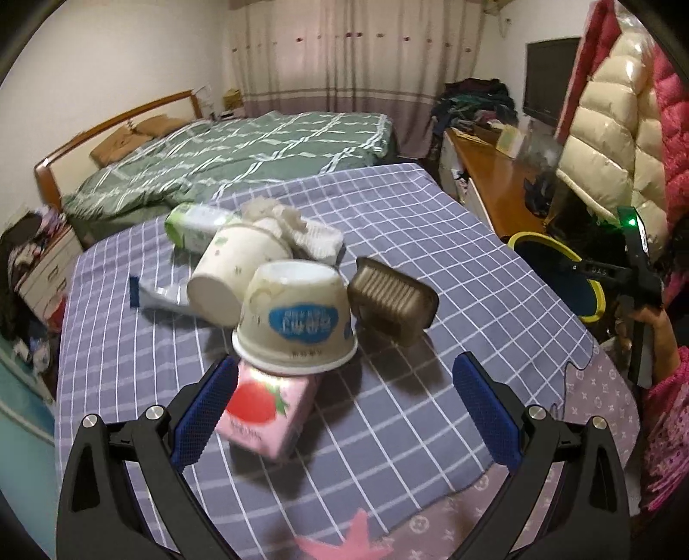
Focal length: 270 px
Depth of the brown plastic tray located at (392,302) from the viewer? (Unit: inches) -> 7.0 inches
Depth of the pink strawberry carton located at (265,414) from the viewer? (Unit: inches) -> 5.4 inches
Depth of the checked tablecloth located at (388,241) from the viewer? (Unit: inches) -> 12.5 inches
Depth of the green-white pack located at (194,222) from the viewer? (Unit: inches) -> 10.7 inches
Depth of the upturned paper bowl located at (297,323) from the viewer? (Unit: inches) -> 6.1 inches
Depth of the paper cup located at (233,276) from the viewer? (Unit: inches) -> 7.6 inches
